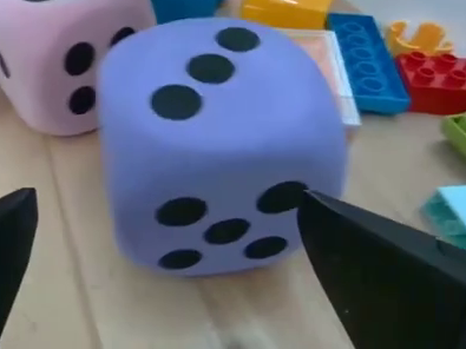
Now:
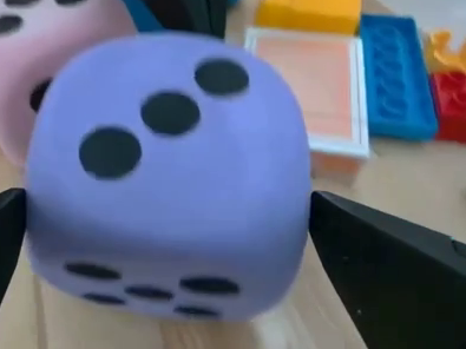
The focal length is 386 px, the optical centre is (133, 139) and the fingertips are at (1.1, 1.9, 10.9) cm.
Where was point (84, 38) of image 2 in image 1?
[113, 7]
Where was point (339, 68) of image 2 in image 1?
[321, 57]
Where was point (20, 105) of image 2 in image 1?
[56, 68]
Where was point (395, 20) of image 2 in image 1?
[358, 17]
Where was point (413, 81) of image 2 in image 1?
[381, 66]
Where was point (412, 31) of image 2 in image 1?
[372, 26]
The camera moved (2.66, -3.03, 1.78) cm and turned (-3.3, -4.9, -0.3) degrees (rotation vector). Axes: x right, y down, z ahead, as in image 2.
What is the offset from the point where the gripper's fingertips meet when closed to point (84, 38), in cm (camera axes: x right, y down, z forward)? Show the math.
Match in image 1: (113, 7)
Lens distortion: small
Without the rotation = (113, 7) rotated by (3.3, 4.9, 0.3) degrees = (147, -18)
Parallax in x = 147 - 84 = 63 px
Pixels from centre = 147 - 133 = 14 px
Depth = (focal length * move right - pixels from centre * move ahead) / parallax = (386 * 2.66 - 14 * 1.78) / 63 = (1026.76 - 24.92) / 63 = 1001.84 / 63 = 15.9 cm
Right of the camera = (x - centre x) * depth / focal length = (84 - 133) * 15.9 / 386 = -2.0 cm
Down from the camera = (y - centre y) * depth / focal length = (38 - 139) * 15.9 / 386 = -4.2 cm
Offset = (right, down, depth) - fingertips = (-2.0, -4.2, 15.9) - (1.1, 1.9, 10.9) = (-3.1, -6.1, 5.0) cm
Between the fingers? no
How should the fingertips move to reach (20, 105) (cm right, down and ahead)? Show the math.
Match in image 1: (56, 68)
Lens distortion: small
Without the rotation = (56, 68) rotated by (3.3, 4.9, 0.3) degrees = (90, 46)
Parallax in x = 90 - 20 = 70 px
Pixels from centre = 90 - 133 = -43 px
Depth = (focal length * move right - pixels from centre * move ahead) / parallax = (386 * 2.66 - (-43) * 1.78) / 70 = (1026.76 - (-76.54)) / 70 = 1103.3 / 70 = 15.8 cm
Right of the camera = (x - centre x) * depth / focal length = (20 - 133) * 15.8 / 386 = -4.6 cm
Down from the camera = (y - centre y) * depth / focal length = (105 - 139) * 15.8 / 386 = -1.4 cm
Offset = (right, down, depth) - fingertips = (-4.6, -1.4, 15.8) - (1.1, 1.9, 10.9) = (-5.7, -3.3, 4.9) cm
Between the fingers? no
